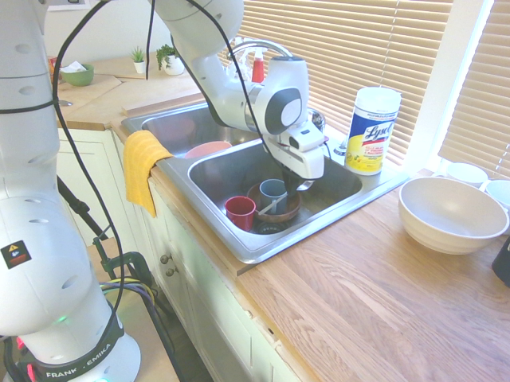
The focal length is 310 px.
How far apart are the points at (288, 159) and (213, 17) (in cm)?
41.3
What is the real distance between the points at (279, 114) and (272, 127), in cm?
2.7
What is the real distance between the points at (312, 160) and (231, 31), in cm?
33.6
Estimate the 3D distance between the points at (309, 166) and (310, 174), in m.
0.021
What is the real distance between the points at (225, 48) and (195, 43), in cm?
4.2
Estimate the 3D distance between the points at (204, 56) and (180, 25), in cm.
6.2
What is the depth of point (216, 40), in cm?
41.4
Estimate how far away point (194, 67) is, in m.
0.522
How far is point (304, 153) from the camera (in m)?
0.670
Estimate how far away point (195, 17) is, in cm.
38.1
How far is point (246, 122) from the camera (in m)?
0.606
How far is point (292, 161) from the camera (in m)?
0.740
